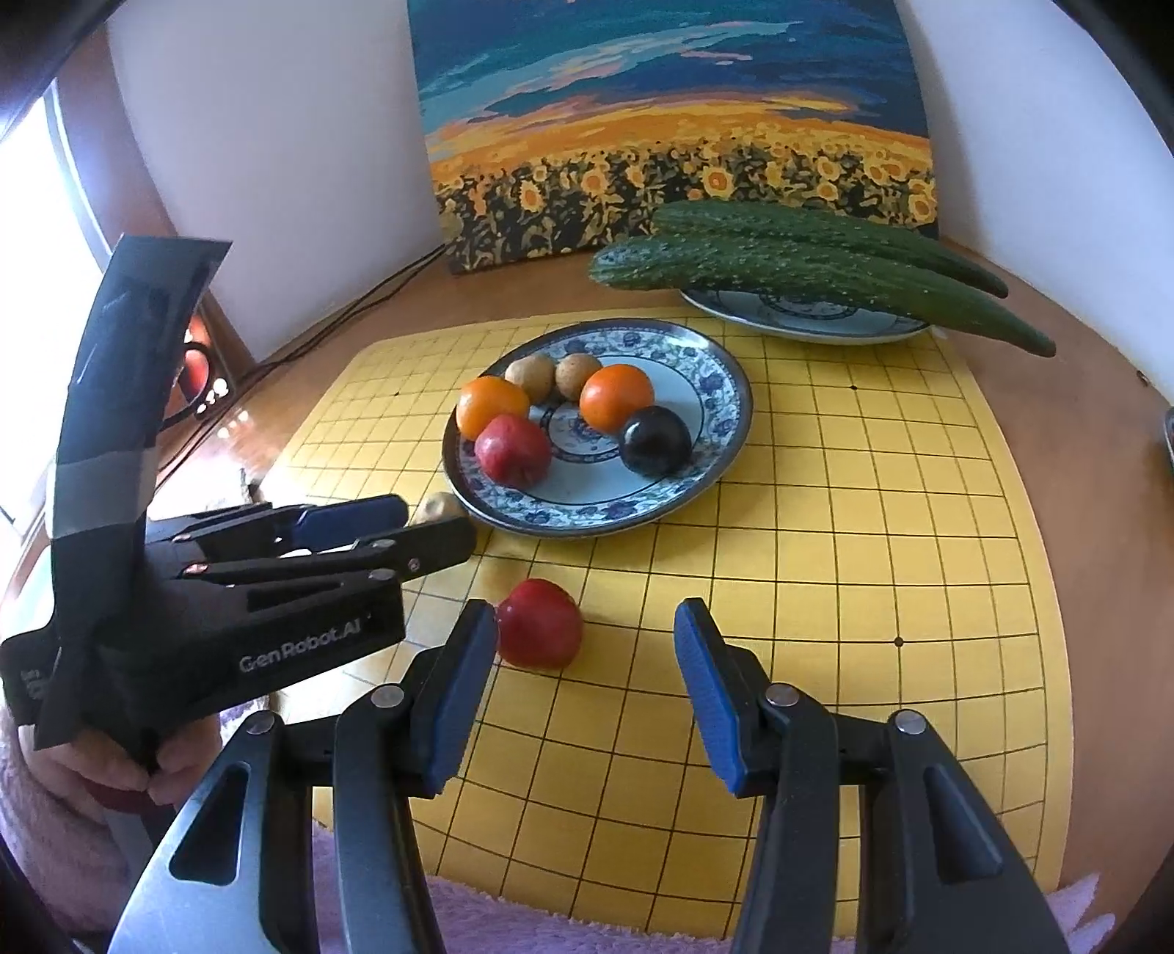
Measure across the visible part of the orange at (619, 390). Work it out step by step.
True size ~ 3.4 cm
Opposite edges: (585, 420), (643, 371)
Apparent size = sqrt((643 - 585)**2 + (420 - 371)**2) = 76 px
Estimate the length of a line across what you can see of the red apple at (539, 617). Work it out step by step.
True size ~ 2.9 cm
Opposite edges: (539, 578), (539, 668)
Apparent size = 668 - 578 = 90 px
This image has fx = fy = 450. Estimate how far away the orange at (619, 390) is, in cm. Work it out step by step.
Depth = focal length * true size / apparent size = 450 * 3.4 / 76 = 20.1 cm
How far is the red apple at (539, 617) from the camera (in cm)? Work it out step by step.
Depth = focal length * true size / apparent size = 450 * 2.9 / 90 = 14.5 cm
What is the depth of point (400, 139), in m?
0.37
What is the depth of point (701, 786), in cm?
11.5
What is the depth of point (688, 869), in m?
0.10
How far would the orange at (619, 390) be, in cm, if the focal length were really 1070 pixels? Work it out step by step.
Depth = focal length * true size / apparent size = 1070 * 3.4 / 76 = 47.9 cm
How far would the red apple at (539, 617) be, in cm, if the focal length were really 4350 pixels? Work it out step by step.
Depth = focal length * true size / apparent size = 4350 * 2.9 / 90 = 140.2 cm
